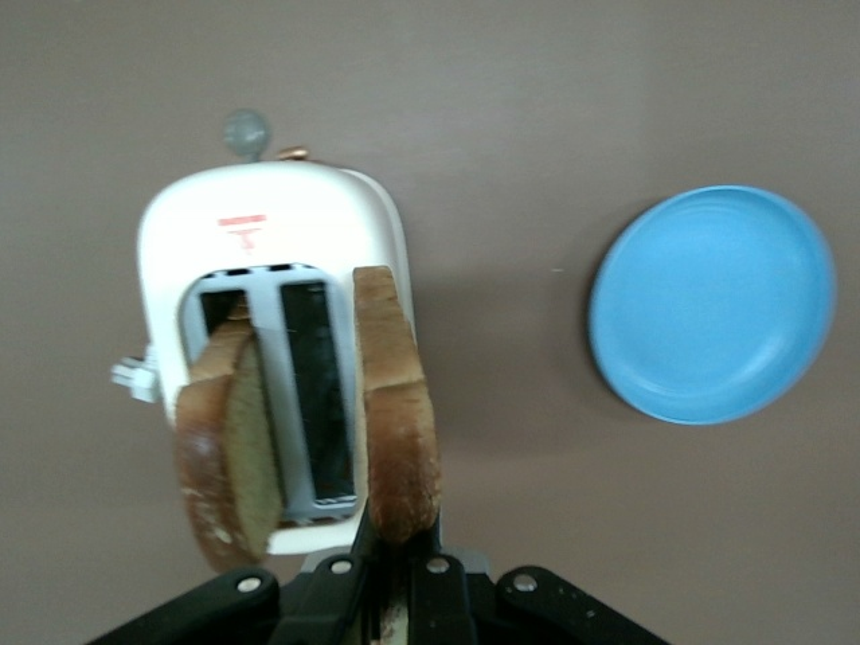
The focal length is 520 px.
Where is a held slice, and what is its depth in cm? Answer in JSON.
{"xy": [397, 405], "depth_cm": 12.7}
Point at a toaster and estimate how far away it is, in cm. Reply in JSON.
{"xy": [269, 229], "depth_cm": 25.6}
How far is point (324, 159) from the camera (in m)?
0.404
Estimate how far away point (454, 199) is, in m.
0.415
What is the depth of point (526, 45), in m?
0.390
